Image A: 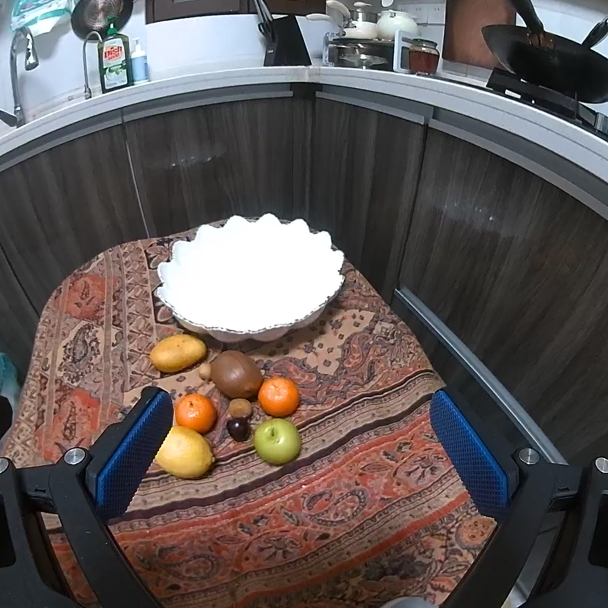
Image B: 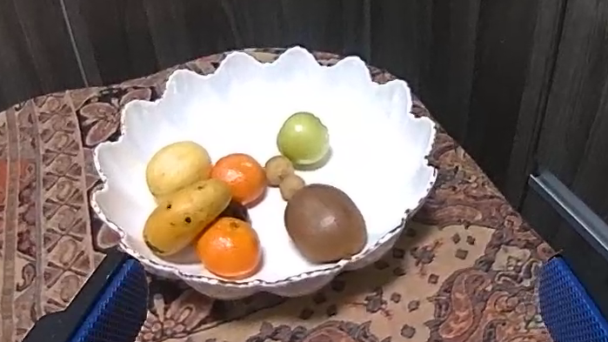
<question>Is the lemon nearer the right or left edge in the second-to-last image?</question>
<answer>left</answer>
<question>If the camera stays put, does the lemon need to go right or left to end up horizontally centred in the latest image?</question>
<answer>right</answer>
